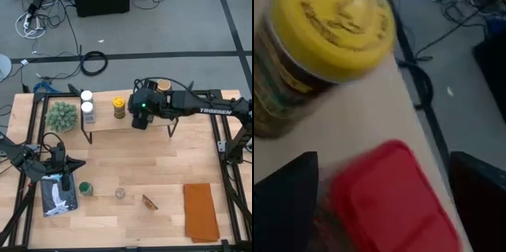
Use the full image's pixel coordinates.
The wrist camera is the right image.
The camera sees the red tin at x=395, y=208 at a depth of 13cm.
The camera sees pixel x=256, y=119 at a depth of 15cm.
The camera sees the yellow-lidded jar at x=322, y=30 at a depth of 10cm.
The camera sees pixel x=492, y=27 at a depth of 215cm.
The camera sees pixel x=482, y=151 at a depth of 179cm.
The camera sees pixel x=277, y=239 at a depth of 7cm.
